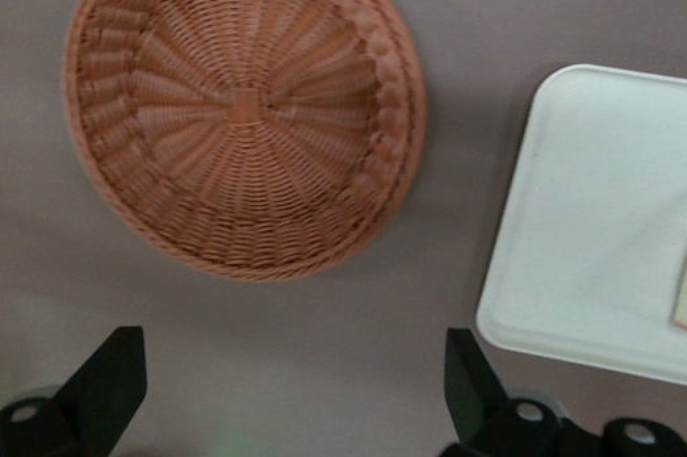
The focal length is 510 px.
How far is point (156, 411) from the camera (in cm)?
58.6
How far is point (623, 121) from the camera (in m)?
0.401
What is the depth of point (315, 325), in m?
0.512
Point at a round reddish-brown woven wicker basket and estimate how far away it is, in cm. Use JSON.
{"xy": [244, 84], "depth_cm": 42.9}
